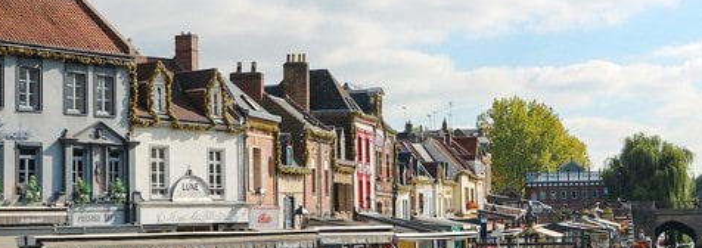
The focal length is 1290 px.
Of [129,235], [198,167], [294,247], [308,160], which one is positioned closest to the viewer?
[129,235]

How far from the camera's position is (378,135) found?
62.6 meters

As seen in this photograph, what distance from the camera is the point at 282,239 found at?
108 feet

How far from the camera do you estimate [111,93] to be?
37.8 meters

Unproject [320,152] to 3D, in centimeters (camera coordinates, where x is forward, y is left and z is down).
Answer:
(5308, 124, 118)

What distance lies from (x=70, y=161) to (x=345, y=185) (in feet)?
70.5

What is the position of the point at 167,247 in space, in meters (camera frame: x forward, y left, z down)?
(28.36, 4.05, 2.72)

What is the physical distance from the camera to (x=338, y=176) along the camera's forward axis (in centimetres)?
5528

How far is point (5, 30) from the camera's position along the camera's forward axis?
3509 cm

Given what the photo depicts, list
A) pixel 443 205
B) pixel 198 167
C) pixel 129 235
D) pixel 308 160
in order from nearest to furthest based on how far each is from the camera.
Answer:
pixel 129 235 → pixel 198 167 → pixel 308 160 → pixel 443 205

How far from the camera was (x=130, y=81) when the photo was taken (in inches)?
1512

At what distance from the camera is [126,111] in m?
38.2

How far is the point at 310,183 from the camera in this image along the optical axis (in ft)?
169

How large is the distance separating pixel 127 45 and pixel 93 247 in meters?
13.7

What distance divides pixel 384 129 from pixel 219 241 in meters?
34.1

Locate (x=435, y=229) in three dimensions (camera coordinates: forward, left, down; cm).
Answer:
(4918, -322, 400)

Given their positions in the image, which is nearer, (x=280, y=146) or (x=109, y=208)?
(x=109, y=208)

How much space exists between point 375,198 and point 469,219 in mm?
13432

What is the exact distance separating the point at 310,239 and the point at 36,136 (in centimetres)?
807

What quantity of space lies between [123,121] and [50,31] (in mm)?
3400

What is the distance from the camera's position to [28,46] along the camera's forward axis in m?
34.9

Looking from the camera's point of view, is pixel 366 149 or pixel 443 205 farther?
pixel 443 205

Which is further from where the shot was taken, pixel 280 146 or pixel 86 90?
pixel 280 146
